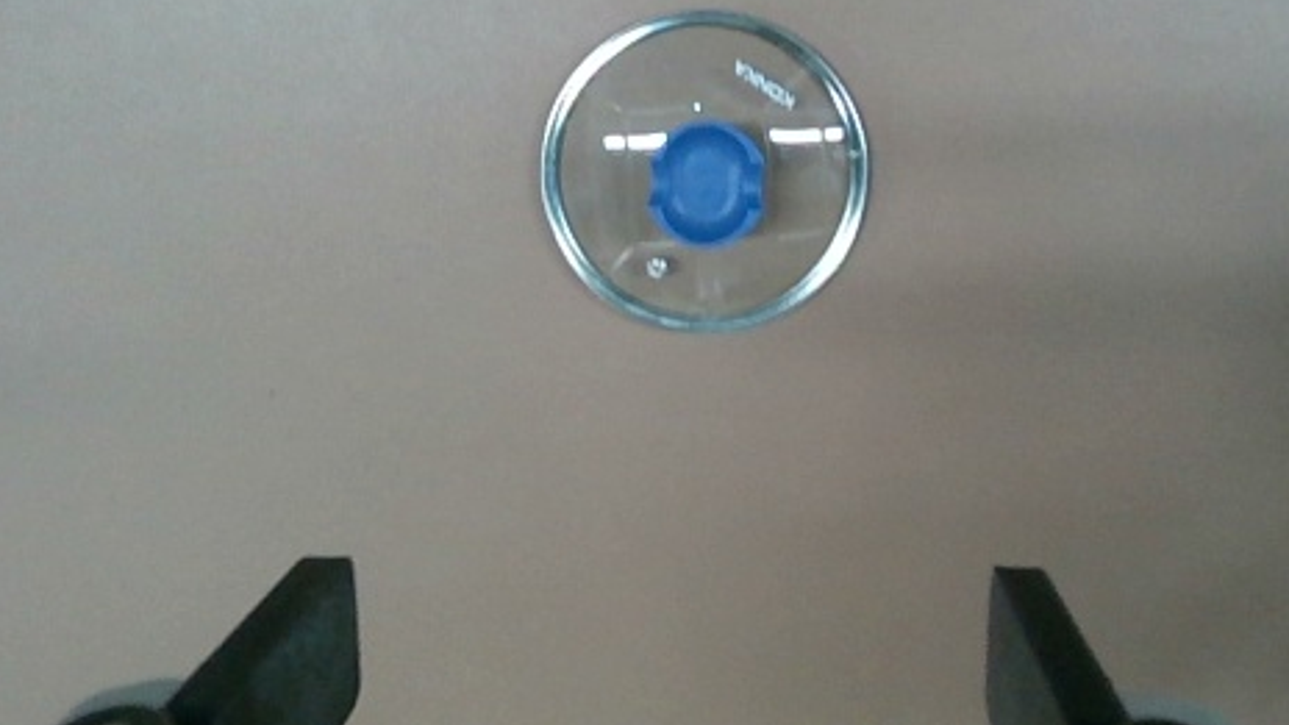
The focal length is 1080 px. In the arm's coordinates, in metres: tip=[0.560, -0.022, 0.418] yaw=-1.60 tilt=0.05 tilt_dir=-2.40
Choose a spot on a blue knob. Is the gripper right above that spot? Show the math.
Blue knob: pixel (707, 198)
Where the gripper would land: (697, 244)
Offset right in the picture: about 0.005 m
Offset up in the picture: about 0.031 m
Picture right, in the arm's axes = (cos(yaw), sin(yaw)) = (cos(-1.60), sin(-1.60)) = (-0.029, -1.000)
Picture up, in the arm's axes = (-sin(yaw), cos(yaw)) = (1.000, -0.029)
Move = offset right * picture right + offset up * picture up = 0.005 * (-0.029, -1.000) + 0.031 * (1.000, -0.029) = (0.031, -0.006) m
Target = tip + move = (0.560, -0.022) + (0.031, -0.006) = (0.591, -0.028) m
Distance to move = sqrt(0.031^2 + (-0.006)^2) = 0.032 m
Lined up (within 0.02 m)? 0.032 >= 0.02, so no
